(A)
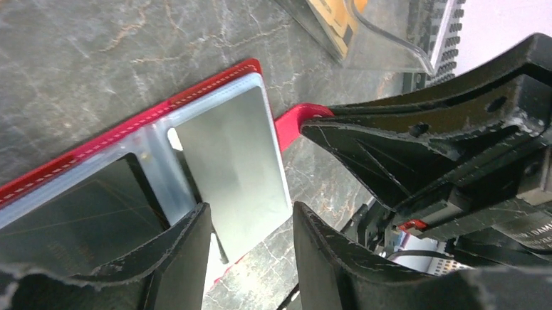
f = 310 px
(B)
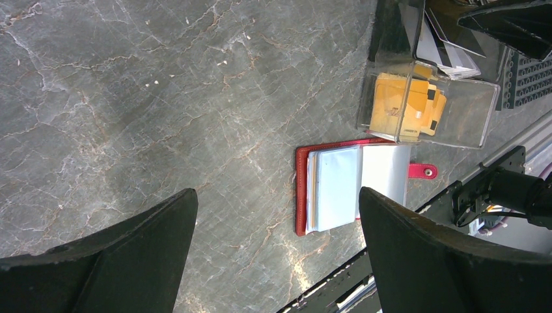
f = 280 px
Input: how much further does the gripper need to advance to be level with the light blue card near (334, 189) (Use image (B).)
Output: 3.7 inches.
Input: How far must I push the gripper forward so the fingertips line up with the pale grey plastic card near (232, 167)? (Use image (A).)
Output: 0.8 inches.
